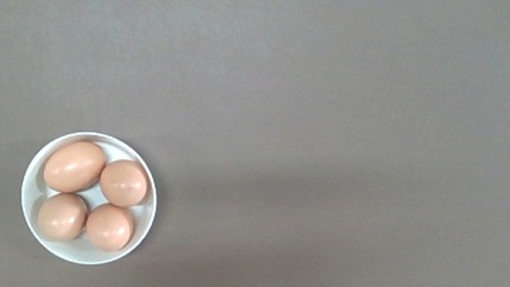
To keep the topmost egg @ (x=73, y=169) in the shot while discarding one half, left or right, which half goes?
Right.
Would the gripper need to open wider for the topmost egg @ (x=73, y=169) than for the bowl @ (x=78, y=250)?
No.
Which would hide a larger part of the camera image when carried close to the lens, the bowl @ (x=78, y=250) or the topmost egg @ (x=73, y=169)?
The bowl.
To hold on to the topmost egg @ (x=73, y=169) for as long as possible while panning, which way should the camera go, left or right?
Left.
